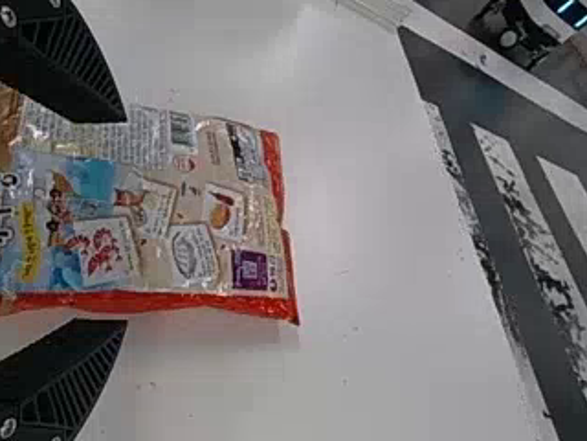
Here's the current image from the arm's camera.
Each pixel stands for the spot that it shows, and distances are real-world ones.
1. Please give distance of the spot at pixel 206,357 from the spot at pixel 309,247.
139 mm
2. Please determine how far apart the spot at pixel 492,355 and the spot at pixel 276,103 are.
348 mm
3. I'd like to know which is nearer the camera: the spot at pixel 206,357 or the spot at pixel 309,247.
The spot at pixel 206,357
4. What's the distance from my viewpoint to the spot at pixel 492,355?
419 mm
